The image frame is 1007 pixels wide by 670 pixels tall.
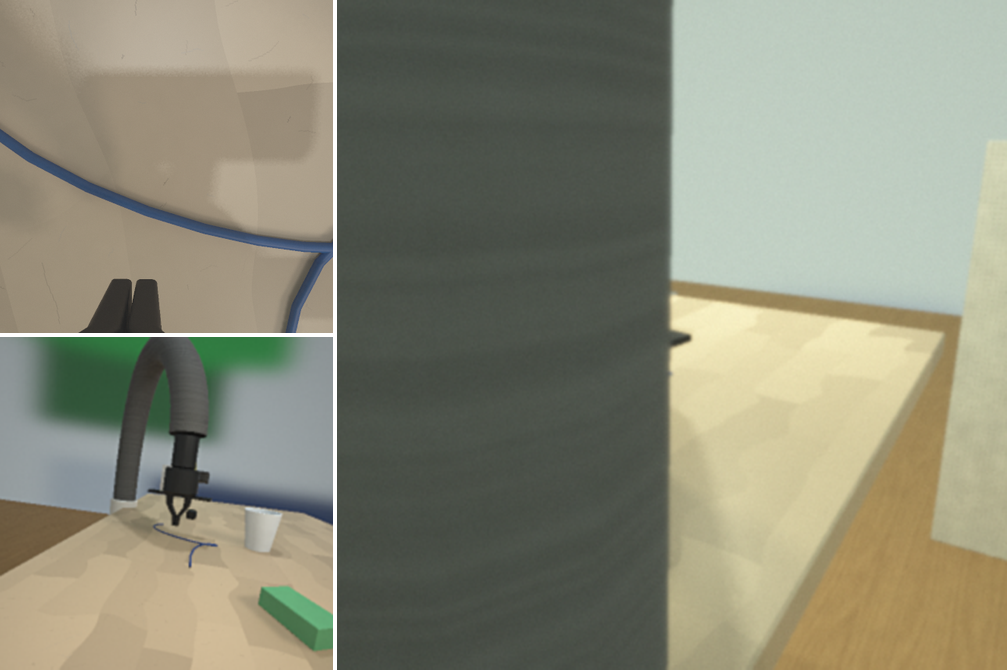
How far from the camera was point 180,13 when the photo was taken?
0.364ft

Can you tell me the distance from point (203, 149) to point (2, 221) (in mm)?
74

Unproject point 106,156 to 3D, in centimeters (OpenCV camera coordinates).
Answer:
(-2.0, -0.3, 12.1)

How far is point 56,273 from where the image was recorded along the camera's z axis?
5.15 inches

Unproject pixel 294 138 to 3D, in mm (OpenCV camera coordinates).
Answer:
(42, -9, 118)

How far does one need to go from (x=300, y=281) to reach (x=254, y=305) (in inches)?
0.74

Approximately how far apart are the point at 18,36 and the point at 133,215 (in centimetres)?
6.8

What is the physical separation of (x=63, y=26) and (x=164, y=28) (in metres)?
0.031

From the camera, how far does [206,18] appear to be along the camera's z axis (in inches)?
4.37

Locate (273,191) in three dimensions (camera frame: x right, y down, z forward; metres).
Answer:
(0.037, 0.009, 0.122)

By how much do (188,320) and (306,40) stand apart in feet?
0.345

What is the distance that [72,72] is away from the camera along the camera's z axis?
0.380 feet

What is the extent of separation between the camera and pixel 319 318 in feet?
0.431

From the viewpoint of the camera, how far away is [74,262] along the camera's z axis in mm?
130

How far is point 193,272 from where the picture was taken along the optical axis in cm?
12.9

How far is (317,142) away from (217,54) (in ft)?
0.144

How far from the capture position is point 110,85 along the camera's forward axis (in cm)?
11.6

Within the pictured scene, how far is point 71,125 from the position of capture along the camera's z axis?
0.119m
